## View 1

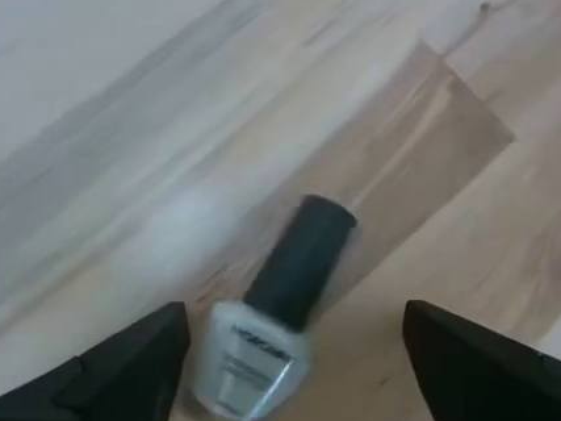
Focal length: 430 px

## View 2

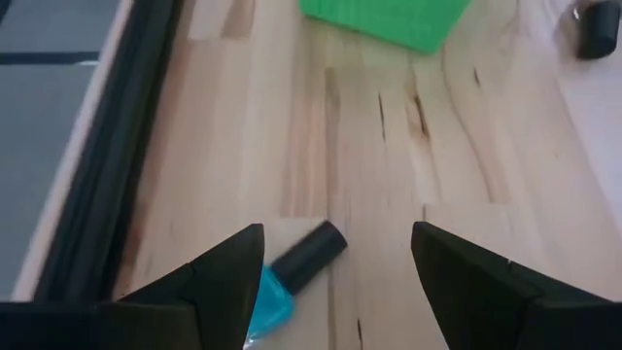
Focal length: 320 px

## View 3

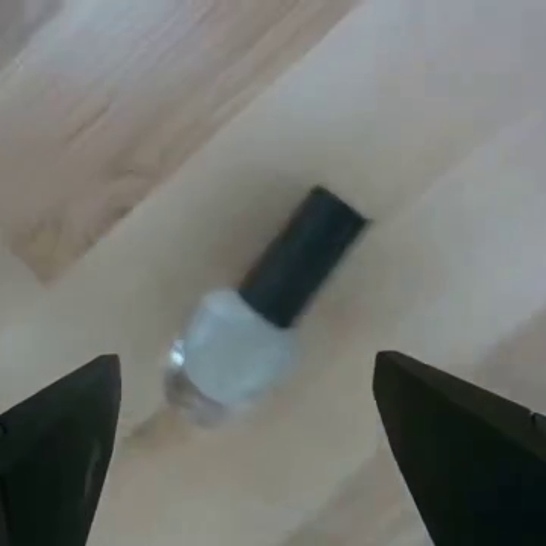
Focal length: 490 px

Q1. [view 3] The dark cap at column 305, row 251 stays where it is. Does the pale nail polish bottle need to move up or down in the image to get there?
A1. up

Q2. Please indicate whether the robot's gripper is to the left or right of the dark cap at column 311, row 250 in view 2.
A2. right

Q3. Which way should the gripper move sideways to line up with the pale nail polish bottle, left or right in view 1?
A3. left

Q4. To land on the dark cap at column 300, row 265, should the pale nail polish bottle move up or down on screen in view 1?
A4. up

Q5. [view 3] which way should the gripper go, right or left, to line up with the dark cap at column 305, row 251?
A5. right

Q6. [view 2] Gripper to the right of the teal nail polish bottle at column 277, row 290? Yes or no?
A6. yes

